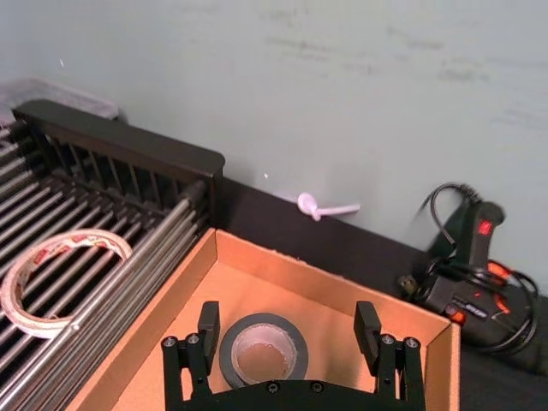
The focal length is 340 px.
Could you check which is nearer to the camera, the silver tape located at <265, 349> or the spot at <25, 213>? The silver tape located at <265, 349> is closest.
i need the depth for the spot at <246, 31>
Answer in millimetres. Depth: 285 mm.
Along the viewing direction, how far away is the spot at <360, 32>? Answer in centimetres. Roughly 24.7 cm from the viewpoint.
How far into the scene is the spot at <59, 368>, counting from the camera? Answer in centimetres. Depth: 17.4 cm.
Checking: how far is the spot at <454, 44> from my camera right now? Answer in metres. Depth: 0.227 m.
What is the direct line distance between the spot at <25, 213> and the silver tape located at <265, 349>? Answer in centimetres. Close to 26.5 cm.
